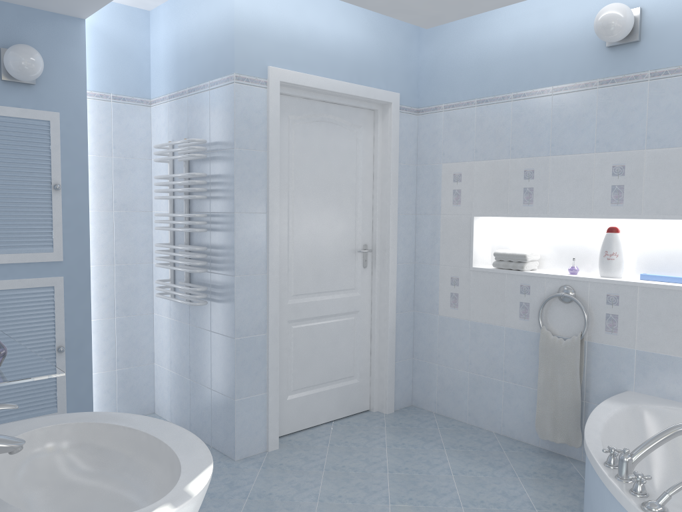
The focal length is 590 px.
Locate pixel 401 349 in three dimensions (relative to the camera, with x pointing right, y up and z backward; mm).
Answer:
(411, -638, -4027)

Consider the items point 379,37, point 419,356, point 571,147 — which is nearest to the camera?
point 571,147

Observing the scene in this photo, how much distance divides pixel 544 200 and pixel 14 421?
10.3ft

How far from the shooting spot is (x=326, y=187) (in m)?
3.64

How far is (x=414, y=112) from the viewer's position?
13.0ft

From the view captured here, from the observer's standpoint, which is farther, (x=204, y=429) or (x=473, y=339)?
(x=473, y=339)

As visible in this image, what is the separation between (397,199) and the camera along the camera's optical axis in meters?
3.89

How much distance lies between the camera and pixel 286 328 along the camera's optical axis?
3500 mm

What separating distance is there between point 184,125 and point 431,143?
1581 millimetres

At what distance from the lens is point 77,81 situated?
328cm

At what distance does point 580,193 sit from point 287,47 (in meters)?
1.78

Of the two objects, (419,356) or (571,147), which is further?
(419,356)

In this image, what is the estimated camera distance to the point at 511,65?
3.45 meters

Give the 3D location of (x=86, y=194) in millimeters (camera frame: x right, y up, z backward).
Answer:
(-1444, 350, -3356)

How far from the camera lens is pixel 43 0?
300 centimetres

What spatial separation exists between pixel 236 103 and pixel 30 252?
53.8 inches

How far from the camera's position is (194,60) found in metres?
3.34

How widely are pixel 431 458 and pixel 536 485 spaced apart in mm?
570

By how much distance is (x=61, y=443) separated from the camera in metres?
1.39

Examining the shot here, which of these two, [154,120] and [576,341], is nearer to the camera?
[576,341]

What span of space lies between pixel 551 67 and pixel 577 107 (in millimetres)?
286

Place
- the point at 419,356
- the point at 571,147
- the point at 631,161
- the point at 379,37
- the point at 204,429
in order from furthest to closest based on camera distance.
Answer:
the point at 419,356, the point at 379,37, the point at 204,429, the point at 571,147, the point at 631,161

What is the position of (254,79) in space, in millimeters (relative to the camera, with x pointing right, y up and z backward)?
(-455, 933, -3117)
